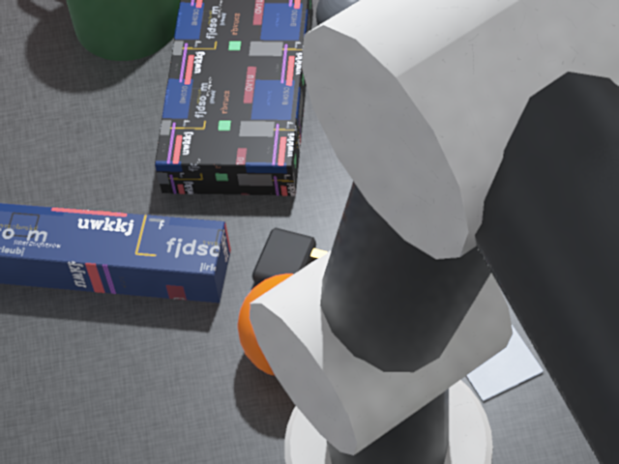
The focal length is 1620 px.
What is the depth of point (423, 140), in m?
0.569
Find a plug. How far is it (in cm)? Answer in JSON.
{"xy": [284, 254], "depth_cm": 114.8}
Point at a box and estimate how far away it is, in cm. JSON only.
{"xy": [234, 99], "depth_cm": 120.0}
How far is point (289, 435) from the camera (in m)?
1.044
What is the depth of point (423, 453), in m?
0.979
